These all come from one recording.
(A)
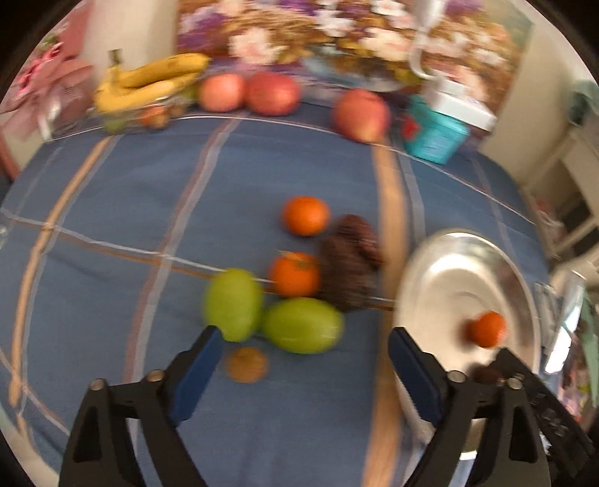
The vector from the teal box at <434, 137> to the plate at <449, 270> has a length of 193 mm.
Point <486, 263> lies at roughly 214 mm from the camera.
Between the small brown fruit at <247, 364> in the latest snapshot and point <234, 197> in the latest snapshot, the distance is 153 mm.
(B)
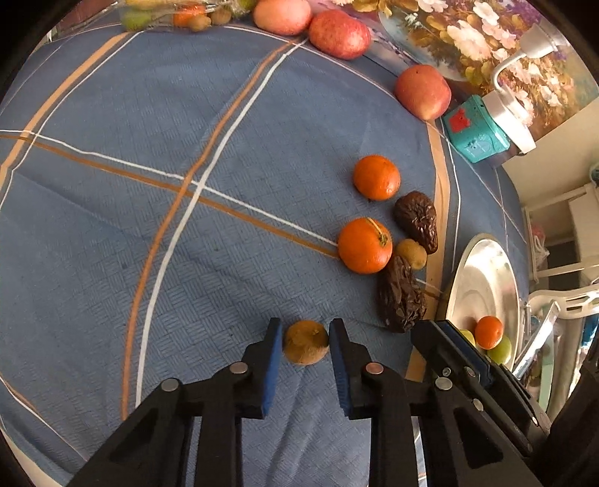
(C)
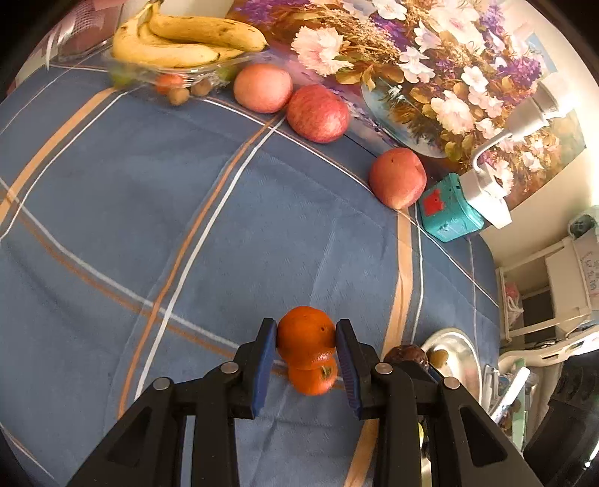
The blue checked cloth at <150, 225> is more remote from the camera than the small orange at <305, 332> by 33 mm.
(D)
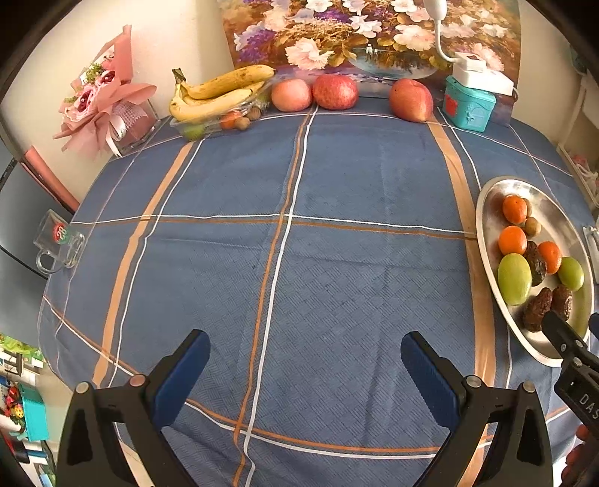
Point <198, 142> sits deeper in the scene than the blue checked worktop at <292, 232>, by 118 mm.
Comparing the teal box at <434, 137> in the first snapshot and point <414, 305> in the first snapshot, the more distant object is the teal box at <434, 137> in the first snapshot.
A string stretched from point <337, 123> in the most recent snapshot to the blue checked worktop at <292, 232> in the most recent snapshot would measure 205 mm.
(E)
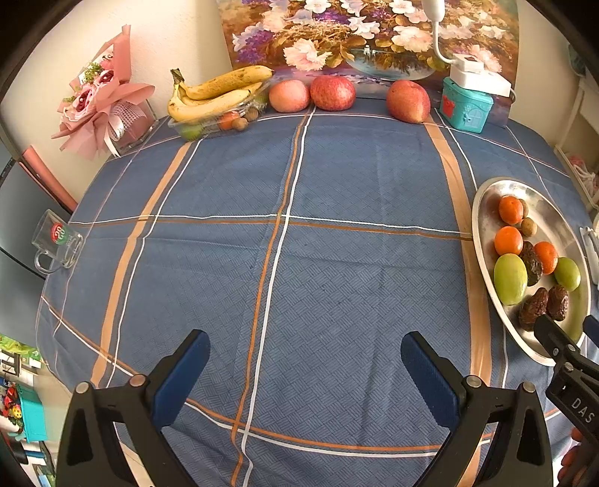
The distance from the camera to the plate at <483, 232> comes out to 197 mm.
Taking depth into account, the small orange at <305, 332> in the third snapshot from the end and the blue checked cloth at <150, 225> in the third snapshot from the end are 138 mm apart.
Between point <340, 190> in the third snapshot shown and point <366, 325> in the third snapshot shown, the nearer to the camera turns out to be point <366, 325> in the third snapshot shown.
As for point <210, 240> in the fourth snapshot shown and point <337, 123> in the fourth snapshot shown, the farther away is point <337, 123> in the fourth snapshot shown.
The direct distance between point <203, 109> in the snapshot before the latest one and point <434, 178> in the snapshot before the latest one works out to 371 mm.
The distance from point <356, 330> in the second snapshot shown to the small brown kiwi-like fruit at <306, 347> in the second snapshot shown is 48 mm.
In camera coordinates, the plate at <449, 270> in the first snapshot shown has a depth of 212 mm.
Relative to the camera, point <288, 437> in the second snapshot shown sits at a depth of 120 mm.
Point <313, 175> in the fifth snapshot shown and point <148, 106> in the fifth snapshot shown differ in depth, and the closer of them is point <313, 175> in the fifth snapshot shown.
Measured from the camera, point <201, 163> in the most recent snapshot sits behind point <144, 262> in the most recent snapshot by 68 mm.
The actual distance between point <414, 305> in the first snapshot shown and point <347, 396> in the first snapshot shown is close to 98 mm.
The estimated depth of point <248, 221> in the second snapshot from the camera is 134 mm.
